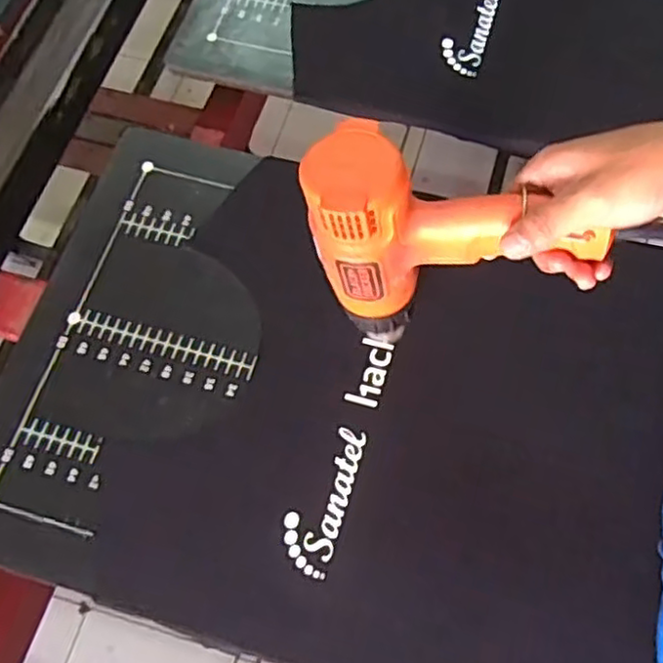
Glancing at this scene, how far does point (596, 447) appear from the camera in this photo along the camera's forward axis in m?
0.55

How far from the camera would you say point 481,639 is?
518 mm

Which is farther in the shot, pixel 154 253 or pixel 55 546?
pixel 154 253

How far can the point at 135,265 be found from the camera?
64.8 centimetres

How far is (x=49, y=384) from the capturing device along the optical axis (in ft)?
2.04

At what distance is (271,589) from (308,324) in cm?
20.9

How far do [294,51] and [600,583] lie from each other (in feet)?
1.91

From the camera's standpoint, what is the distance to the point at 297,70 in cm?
68.6

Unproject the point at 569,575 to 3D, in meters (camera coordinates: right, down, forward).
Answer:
(0.188, 0.189, 0.523)

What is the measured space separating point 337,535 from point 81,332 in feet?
0.95

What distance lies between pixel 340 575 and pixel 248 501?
0.09 meters

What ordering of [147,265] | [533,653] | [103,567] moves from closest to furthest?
[533,653], [103,567], [147,265]

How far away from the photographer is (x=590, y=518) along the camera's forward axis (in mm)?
531

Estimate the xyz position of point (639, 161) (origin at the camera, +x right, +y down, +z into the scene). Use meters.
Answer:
(0.166, -0.091, 0.336)

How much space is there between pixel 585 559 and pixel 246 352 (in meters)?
0.33

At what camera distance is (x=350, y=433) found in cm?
57.0

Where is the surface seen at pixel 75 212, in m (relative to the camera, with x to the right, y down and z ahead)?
(-0.599, -0.290, 1.672)

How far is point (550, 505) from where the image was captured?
542 millimetres

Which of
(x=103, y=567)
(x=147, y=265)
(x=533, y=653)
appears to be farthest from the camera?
(x=147, y=265)

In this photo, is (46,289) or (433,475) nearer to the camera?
(433,475)

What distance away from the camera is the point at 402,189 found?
376 millimetres

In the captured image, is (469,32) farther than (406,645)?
Yes

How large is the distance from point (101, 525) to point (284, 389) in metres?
0.17
